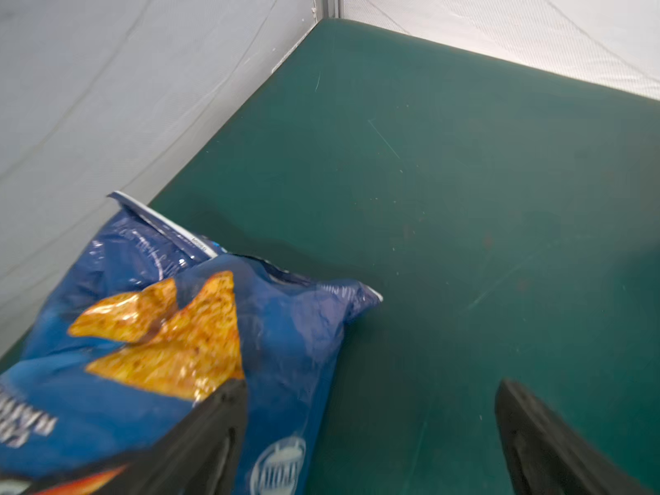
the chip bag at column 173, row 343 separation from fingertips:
0.079 m.
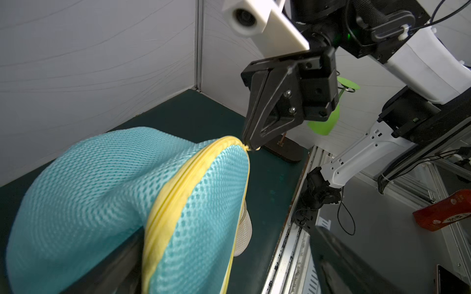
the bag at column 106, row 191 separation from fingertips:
0.077 m.
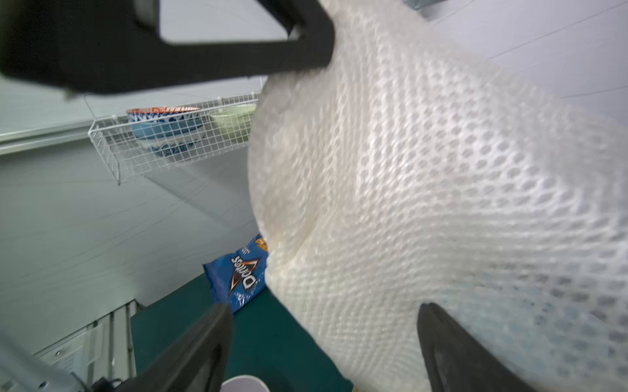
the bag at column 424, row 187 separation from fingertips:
0.067 m.
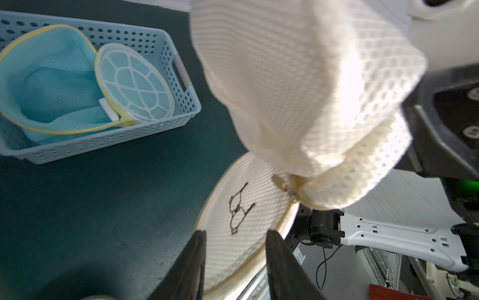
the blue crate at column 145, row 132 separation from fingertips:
0.327 m.
